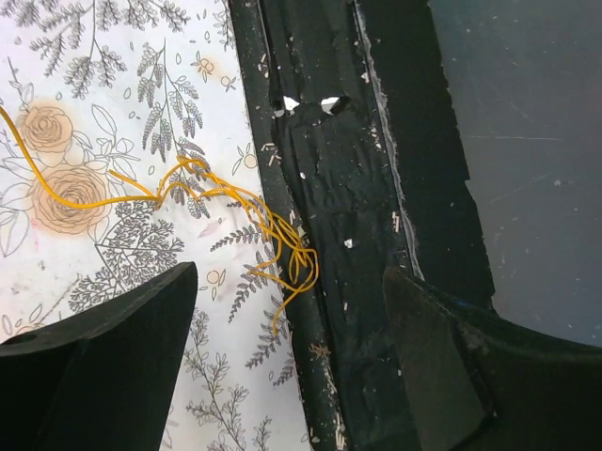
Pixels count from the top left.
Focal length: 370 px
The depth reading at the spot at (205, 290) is 215 mm.
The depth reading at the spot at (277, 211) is 232 mm.
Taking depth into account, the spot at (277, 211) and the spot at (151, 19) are 139 mm apart.
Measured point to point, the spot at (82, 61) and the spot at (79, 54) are 5 mm apart.
